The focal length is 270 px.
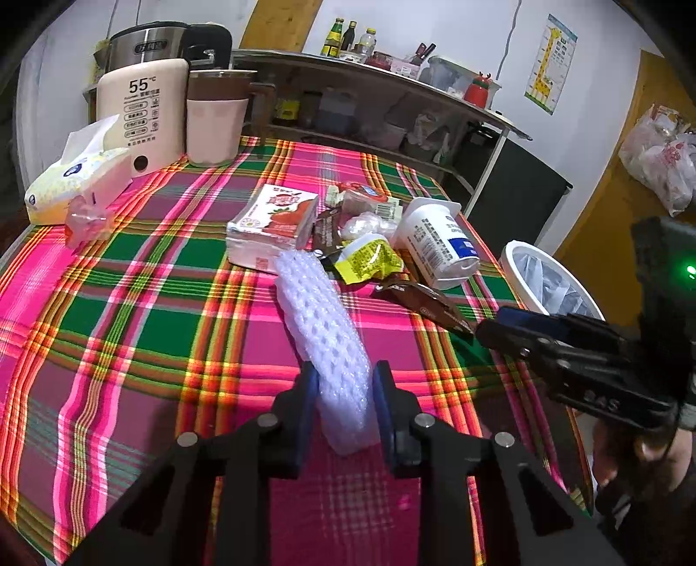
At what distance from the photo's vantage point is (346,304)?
7.17 inches

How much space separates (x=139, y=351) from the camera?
0.384 ft

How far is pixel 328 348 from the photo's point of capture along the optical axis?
0.393 ft

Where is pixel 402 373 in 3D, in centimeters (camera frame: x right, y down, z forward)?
(3.5, 4.5, 15.4)

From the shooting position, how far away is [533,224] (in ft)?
3.929

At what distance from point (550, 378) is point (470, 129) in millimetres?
1376

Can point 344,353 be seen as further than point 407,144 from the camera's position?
No

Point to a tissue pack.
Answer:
(74, 187)

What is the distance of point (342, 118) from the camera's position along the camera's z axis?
3.145 ft

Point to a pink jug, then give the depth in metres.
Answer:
[215, 118], 0.243 metres

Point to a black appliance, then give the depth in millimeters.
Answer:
(513, 187), 1097 millimeters

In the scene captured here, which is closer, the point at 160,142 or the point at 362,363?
the point at 362,363

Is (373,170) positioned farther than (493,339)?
Yes

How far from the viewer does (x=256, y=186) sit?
27.0 centimetres

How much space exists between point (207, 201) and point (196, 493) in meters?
0.255

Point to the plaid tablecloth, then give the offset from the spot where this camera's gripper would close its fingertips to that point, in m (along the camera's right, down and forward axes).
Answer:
(144, 305), offset (-0.128, -0.031, 0.007)

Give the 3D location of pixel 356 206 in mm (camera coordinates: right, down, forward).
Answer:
(11, -82, 227)

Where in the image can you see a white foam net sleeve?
[324,327]

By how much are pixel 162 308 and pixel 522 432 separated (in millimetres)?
254

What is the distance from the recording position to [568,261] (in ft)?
3.857

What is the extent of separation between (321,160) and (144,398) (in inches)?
15.32

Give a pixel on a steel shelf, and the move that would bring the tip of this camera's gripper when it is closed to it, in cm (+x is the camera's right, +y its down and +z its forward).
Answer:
(392, 96), offset (22.8, -99.6, 85.9)

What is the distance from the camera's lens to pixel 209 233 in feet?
0.651
